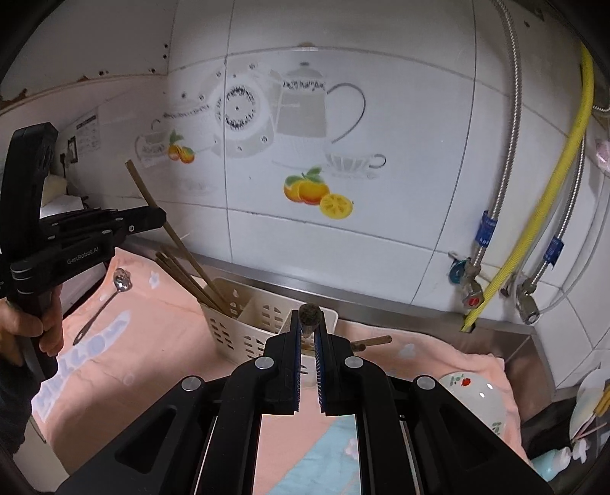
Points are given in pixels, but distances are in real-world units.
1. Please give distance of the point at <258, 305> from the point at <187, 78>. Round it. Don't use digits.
Thirty-nine centimetres.
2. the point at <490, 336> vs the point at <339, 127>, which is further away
The point at <490, 336>.
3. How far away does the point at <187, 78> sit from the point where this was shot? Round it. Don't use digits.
Twenty-five centimetres.
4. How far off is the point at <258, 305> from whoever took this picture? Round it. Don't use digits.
Thirty-five centimetres.
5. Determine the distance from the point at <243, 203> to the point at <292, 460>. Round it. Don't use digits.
Forty centimetres.
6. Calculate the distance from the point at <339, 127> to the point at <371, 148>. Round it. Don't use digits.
Five centimetres.
